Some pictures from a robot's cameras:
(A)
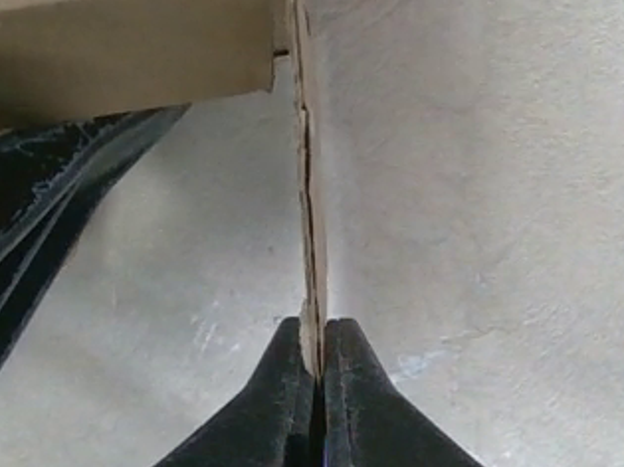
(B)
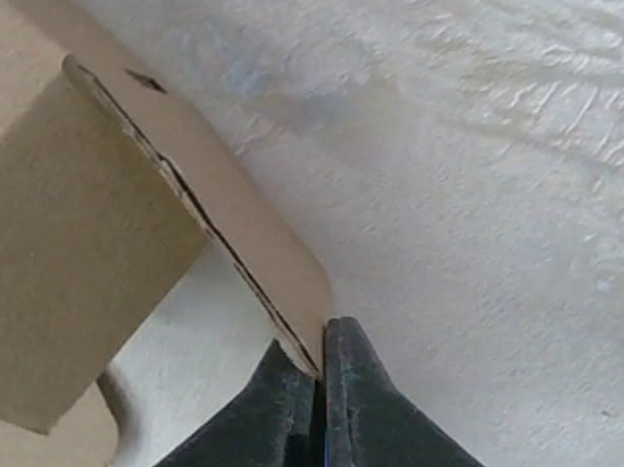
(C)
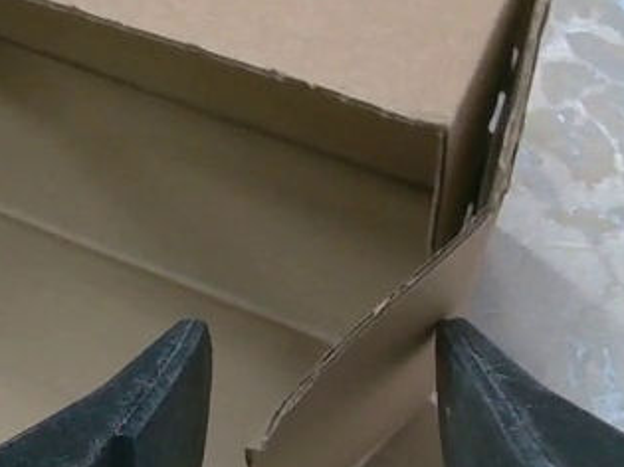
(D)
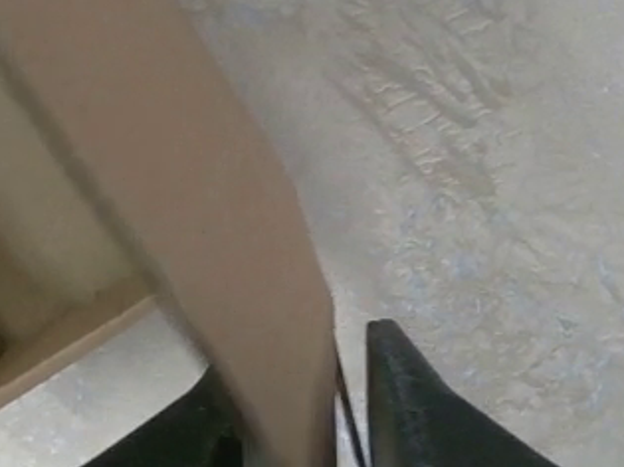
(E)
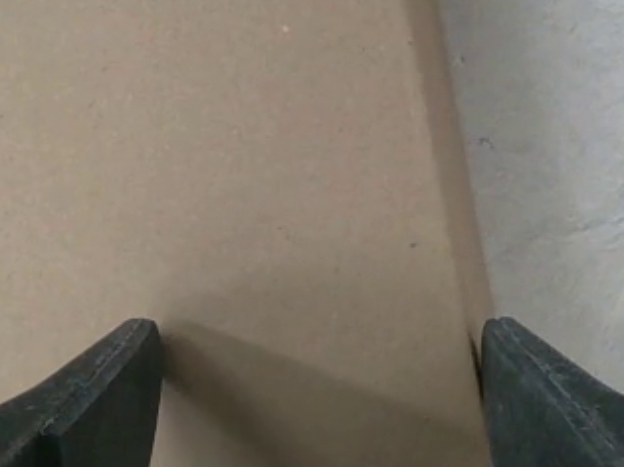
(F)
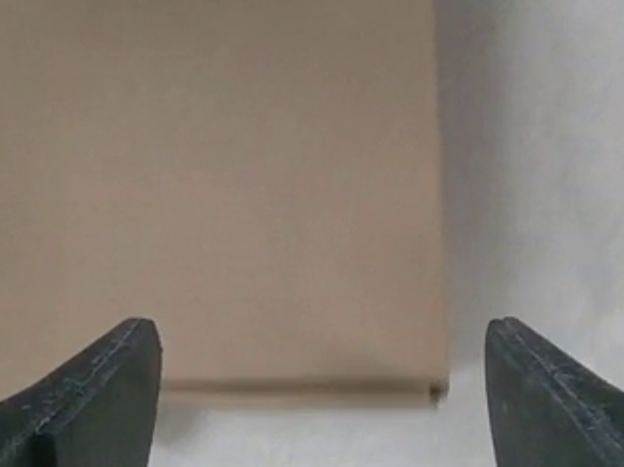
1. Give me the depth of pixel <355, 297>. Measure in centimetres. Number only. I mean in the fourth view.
26.2
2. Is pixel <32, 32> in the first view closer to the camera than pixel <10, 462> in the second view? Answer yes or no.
Yes
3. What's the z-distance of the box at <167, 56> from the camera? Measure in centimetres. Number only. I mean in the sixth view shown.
21.2
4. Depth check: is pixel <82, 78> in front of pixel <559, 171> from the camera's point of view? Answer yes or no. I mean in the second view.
Yes
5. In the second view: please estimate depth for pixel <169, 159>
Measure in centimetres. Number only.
12.4
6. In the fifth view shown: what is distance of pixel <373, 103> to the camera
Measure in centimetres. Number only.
14.2
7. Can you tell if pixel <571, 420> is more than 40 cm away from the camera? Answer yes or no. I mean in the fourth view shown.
No
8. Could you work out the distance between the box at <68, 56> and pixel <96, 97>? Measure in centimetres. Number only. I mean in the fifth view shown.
0.9
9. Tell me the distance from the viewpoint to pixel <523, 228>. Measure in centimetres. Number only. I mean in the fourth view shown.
26.7
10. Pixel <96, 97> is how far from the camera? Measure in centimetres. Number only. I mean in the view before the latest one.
15.0
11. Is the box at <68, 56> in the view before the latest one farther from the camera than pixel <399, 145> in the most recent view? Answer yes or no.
No
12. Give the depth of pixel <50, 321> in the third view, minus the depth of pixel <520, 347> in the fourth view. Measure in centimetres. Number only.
-6.3
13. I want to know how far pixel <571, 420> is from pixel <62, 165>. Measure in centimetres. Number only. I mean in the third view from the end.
17.7
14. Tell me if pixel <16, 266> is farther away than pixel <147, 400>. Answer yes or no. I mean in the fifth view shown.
Yes
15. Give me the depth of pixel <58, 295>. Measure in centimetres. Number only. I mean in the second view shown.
13.4
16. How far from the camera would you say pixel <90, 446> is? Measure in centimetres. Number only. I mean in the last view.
10.4
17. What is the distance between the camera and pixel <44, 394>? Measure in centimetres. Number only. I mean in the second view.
14.5
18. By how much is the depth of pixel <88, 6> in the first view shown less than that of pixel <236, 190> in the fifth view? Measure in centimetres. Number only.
3.4
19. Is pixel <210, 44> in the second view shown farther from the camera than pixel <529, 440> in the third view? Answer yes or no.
Yes
